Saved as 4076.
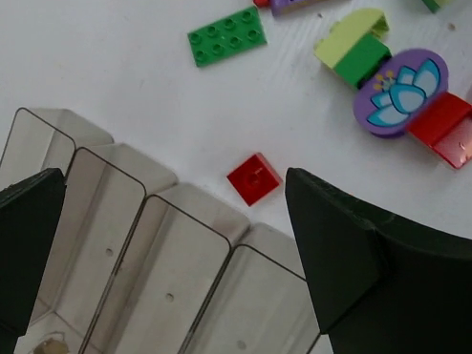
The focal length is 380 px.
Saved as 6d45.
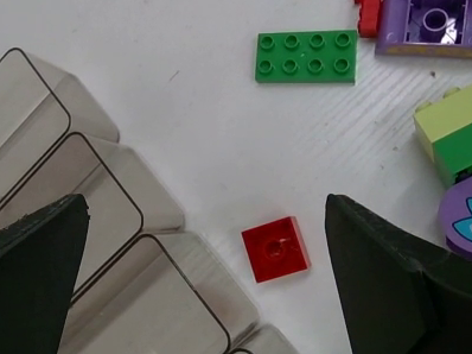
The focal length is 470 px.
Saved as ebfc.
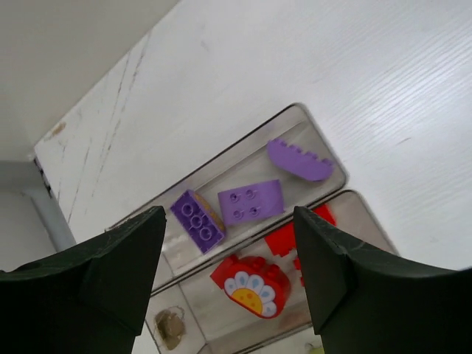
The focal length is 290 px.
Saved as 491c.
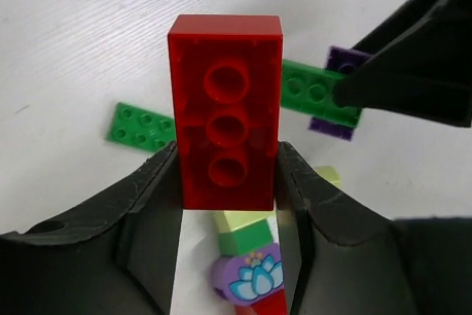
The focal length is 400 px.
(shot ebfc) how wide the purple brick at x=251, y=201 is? Probably around 0.032 m.
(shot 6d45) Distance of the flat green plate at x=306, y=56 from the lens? The camera is 0.295 m from the flat green plate at x=306, y=56.
